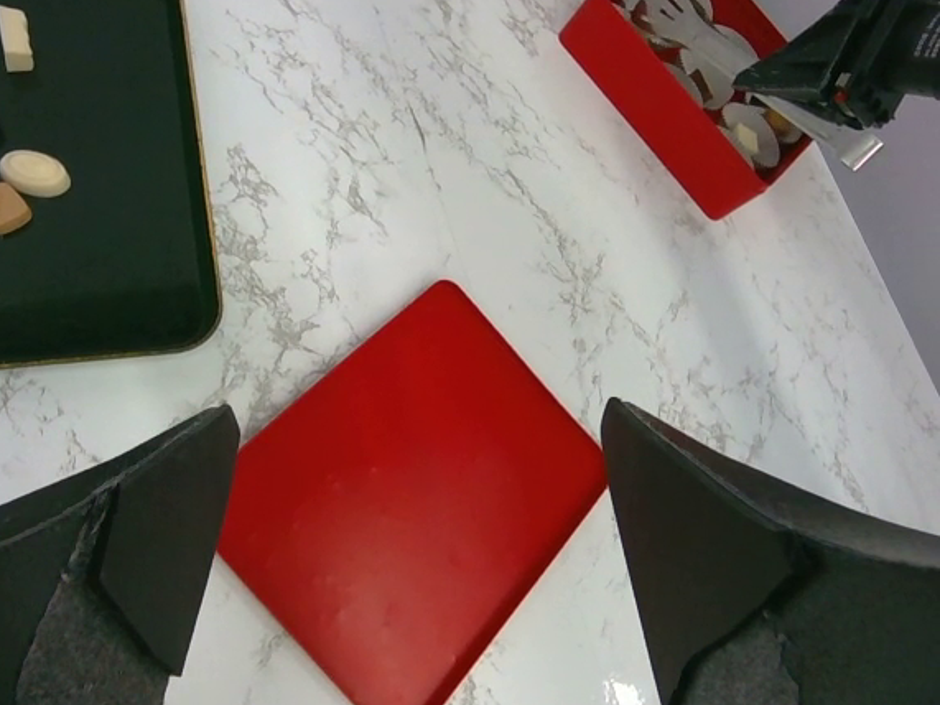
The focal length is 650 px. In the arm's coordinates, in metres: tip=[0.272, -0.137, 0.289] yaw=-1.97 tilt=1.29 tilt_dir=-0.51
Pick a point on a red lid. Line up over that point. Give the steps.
Red lid: at (404, 503)
Going straight down, the gripper lands at: (259, 534)
Gap right in the image ≈ 0.092 m
Gap up in the image ≈ 0.023 m
Image right, in the arm's axes = (cos(yaw), sin(yaw)) = (cos(-1.97), sin(-1.97)) = (-0.389, -0.921)
Image up, in the arm's axes = (-sin(yaw), cos(yaw)) = (0.921, -0.389)
Move = gap right × image right + gap up × image up = 0.092 × (-0.389, -0.921) + 0.023 × (0.921, -0.389) = (-0.015, -0.094) m
Target = tip + move = (0.272, -0.137) + (-0.015, -0.094) = (0.257, -0.231) m
Length of the move = √((-0.015)² + (-0.094)²) = 0.095 m
Lined up to begin with (within 0.02 m)? 0.095 ≥ 0.02, so no
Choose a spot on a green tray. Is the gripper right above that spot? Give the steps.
Green tray: at (107, 275)
Going straight down, the gripper lands at: (259, 534)
Gap right in the image ≈ -0.108 m
Gap up in the image ≈ 0.153 m
Image right, in the arm's axes = (cos(yaw), sin(yaw)) = (cos(-1.97), sin(-1.97)) = (-0.389, -0.921)
Image up, in the arm's axes = (-sin(yaw), cos(yaw)) = (0.921, -0.389)
Move = gap right × image right + gap up × image up = -0.108 × (-0.389, -0.921) + 0.153 × (0.921, -0.389) = (0.183, 0.040) m
Target = tip + move = (0.272, -0.137) + (0.183, 0.040) = (0.455, -0.097) m
Length of the move = √(0.183² + 0.040²) = 0.187 m
Lined up (within 0.02 m)? 0.187 ≥ 0.02, so no
